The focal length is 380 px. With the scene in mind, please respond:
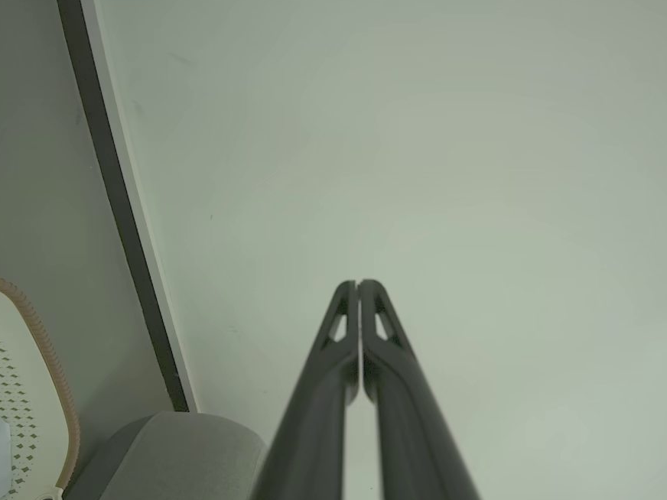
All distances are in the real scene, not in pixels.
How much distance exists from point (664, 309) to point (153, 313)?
1128mm

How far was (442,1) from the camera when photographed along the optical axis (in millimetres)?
563

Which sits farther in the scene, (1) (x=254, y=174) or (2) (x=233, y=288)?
(2) (x=233, y=288)

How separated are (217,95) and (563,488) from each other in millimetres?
1381

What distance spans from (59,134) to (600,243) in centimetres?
99.4

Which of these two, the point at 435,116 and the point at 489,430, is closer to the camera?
the point at 435,116

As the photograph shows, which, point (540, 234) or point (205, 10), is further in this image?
point (540, 234)

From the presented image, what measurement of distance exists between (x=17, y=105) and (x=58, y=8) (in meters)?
0.188

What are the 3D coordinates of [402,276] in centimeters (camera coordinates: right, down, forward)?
(14.7, 5.6, 77.5)

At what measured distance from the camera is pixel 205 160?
2.306 feet

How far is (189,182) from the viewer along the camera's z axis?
2.377ft

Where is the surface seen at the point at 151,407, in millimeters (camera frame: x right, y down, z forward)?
(-438, 381, 895)

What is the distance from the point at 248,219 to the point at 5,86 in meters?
0.405

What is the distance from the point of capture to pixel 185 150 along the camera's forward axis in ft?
2.287

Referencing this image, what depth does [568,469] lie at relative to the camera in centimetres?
99.9

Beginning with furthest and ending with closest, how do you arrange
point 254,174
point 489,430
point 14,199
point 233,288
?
point 489,430 → point 233,288 → point 254,174 → point 14,199

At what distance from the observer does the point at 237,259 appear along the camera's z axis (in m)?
0.791

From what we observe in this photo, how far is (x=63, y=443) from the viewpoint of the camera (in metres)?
0.459

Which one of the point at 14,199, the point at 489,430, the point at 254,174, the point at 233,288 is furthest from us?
the point at 489,430

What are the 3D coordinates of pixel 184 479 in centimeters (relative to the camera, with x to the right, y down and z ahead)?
(-24.1, 37.3, 59.3)

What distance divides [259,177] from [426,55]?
1.164 feet

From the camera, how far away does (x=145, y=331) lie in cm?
87.5

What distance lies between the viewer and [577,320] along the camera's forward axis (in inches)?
30.86
